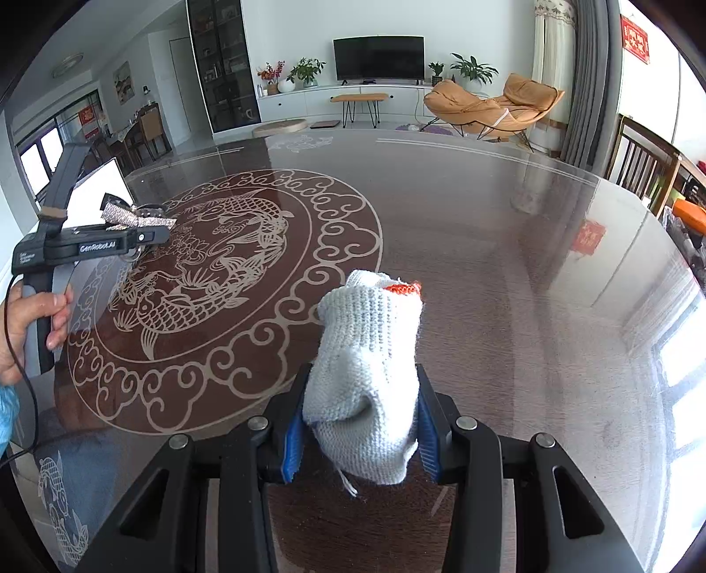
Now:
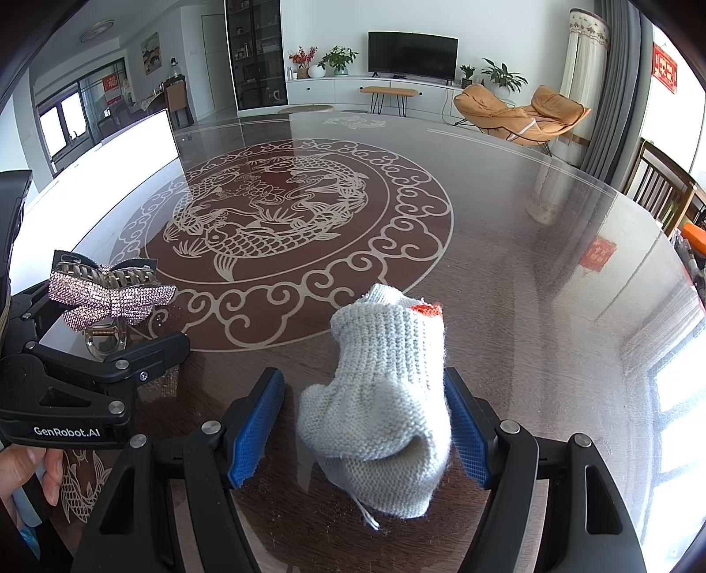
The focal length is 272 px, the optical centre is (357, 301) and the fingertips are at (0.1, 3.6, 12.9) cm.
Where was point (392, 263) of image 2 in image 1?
[295, 332]
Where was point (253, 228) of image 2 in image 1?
[174, 296]
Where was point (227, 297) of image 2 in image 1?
[149, 378]
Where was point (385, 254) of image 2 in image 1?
[290, 320]
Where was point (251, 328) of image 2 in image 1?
[165, 412]
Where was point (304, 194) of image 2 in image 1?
[224, 248]
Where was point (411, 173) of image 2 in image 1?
[342, 202]
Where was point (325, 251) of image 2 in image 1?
[230, 323]
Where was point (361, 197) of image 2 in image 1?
[280, 244]
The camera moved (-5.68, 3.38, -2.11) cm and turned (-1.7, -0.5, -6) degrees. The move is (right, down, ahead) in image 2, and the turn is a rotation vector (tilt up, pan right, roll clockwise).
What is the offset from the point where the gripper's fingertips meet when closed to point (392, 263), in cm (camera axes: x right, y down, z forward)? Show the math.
Match in image 1: (295, 332)
Lens distortion: small
With the camera's turn undone = (295, 332) rotated by (1.7, 0.5, 6) degrees = (295, 317)
Shift in x = 295 − 392 = -97 px
Pixels from centre = 295 − 357 = -62 px
Depth = (focal length × move right − pixels from centre × move ahead) ÷ shift = (272 × (-5.68) − (-62) × (-2.11)) ÷ (-97) = (-1544.96 − 130.82) ÷ (-97) = -1675.78 ÷ (-97) = 17.3 cm
Right of the camera = (x − centre x) × depth ÷ focal length = (392 − 357) × 17.3 ÷ 272 = 2.2 cm
Down from the camera = (y − centre y) × depth ÷ focal length = (263 − 301) × 17.3 ÷ 272 = -2.4 cm
Offset = (right, down, depth) − fingertips = (2.2, -2.4, 17.3) − (0.1, 3.6, 12.9) = (2.1, -6.0, 4.4) cm
If I closed now, would that point be between the fingertips? no
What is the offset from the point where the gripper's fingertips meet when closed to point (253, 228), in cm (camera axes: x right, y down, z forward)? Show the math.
Match in image 1: (174, 296)
Lens distortion: too large to triangulate
Depth ≈ 19.8 cm
Right of the camera ≈ -8.2 cm
Down from the camera ≈ -5.8 cm
Offset = (right, down, depth) − fingertips = (-8.2, -5.8, 19.8) − (0.1, 3.6, 12.9) = (-8.3, -9.4, 6.9) cm
If I closed now, would that point be between the fingertips? no
